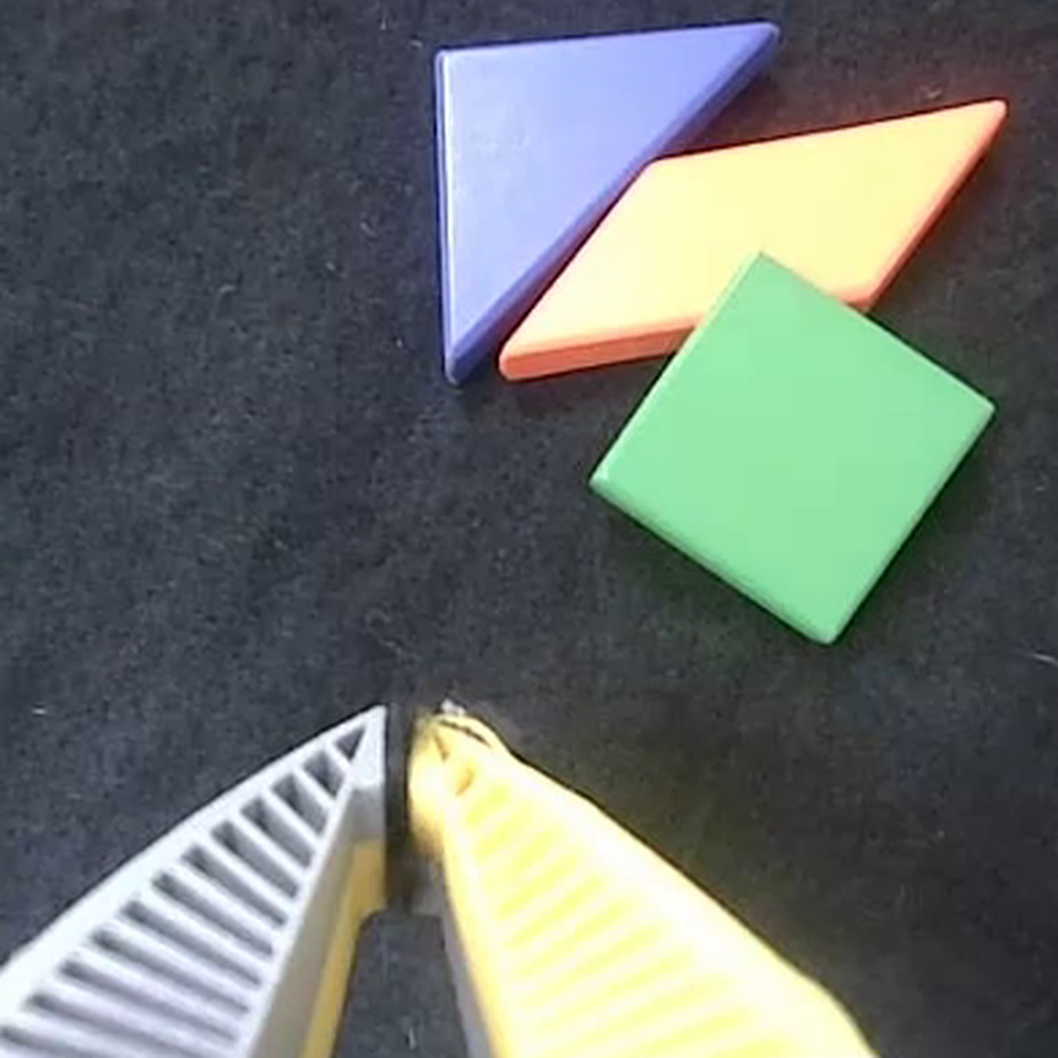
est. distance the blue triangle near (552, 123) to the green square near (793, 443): 0.054 meters
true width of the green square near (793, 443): 0.034 meters
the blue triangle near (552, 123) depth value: 0.164 meters
